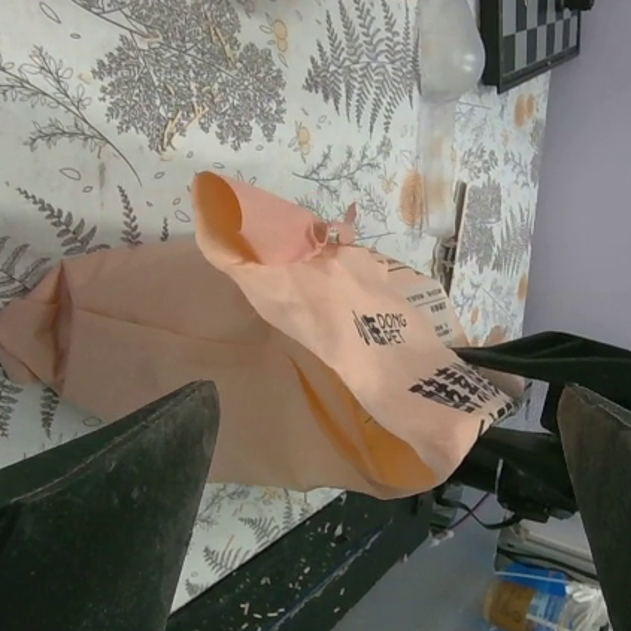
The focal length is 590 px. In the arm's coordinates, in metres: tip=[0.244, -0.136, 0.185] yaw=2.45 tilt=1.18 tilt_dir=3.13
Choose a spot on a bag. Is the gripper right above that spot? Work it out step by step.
Bag: pixel (343, 394)
Where the gripper would land: (21, 321)
Error right in the image ~ 0.012 m
Error up in the image ~ -0.008 m
Image right, in the arm's axes = (cos(yaw), sin(yaw)) = (cos(2.45), sin(2.45)) = (-0.770, 0.638)
Image up, in the arm's axes = (-sin(yaw), cos(yaw)) = (-0.638, -0.770)
Move = error right * image right + error up * image up = 0.012 * (-0.770, 0.638) + (-0.008) * (-0.638, -0.770) = (-0.004, 0.014) m
Goal = tip + move = (0.244, -0.136) + (-0.004, 0.014) = (0.240, -0.122) m
Distance to move = sqrt((-0.004)**2 + 0.014**2) = 0.015 m
Lined up (within 0.02 m)? 0.015 < 0.02, so yes
